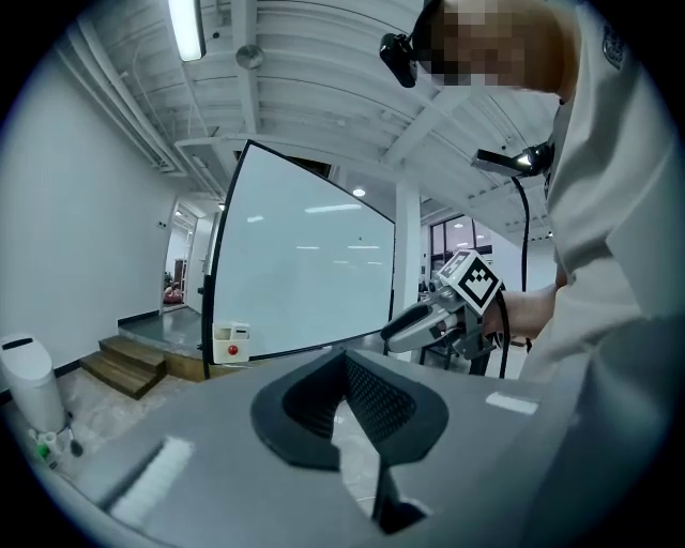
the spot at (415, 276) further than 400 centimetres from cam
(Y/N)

N.

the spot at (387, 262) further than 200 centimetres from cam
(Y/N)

N.

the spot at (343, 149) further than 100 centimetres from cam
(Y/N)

Y.

